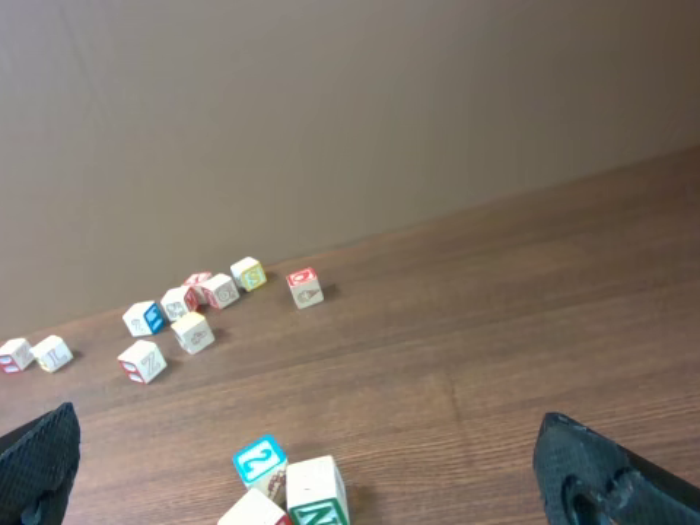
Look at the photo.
Q1. How far is the point at (x=457, y=376) from me, looking through this camera?
A1. Approx. 366 millimeters.

Q2. which is deeper the point at (x=595, y=232) or the point at (x=470, y=502)
A2. The point at (x=595, y=232).

Q3. Where along the depth axis is the point at (x=226, y=420), counting from the camera?
A3. Approx. 382 millimeters.

Q4. What depth does the camera see the point at (x=127, y=255) at?
A4. Approx. 617 millimeters.

Q5. nearer the camera? the point at (x=670, y=222) or the point at (x=328, y=379)
A5. The point at (x=328, y=379).

Q6. distance from the point at (x=457, y=376) to the point at (x=226, y=420)?
A6. Approx. 188 millimeters.

